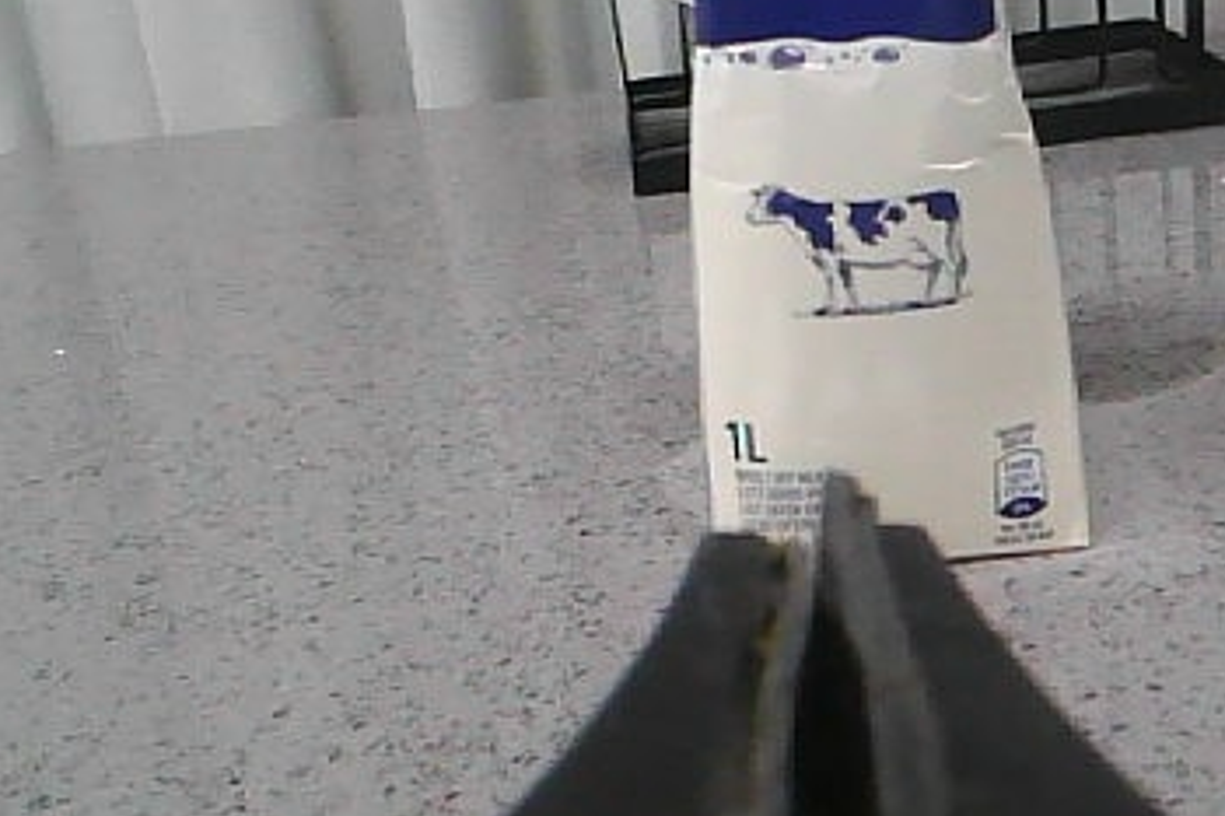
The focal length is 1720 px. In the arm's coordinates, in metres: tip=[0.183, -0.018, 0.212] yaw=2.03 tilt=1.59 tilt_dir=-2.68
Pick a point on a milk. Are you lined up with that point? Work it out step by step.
Milk: at (859, 75)
Going straight down, the gripper lands: below the image
Gap right in the image ≈ 0.012 m
Gap up in the image ≈ 0.191 m
Image right, in the arm's axes = (cos(yaw), sin(yaw)) = (cos(2.03), sin(2.03)) = (-0.443, 0.896)
Image up, in the arm's axes = (-sin(yaw), cos(yaw)) = (-0.896, -0.443)
Move = gap right * image right + gap up * image up = 0.012 * (-0.443, 0.896) + 0.191 * (-0.896, -0.443) = (-0.176, -0.074) m
New position = tip + move = (0.183, -0.018) + (-0.176, -0.074) = (0.007, -0.092) m
Distance to move = sqrt((-0.176)^2 + (-0.074)^2) = 0.191 m
Lined up (within 0.02 m)? 0.191 >= 0.02, so no
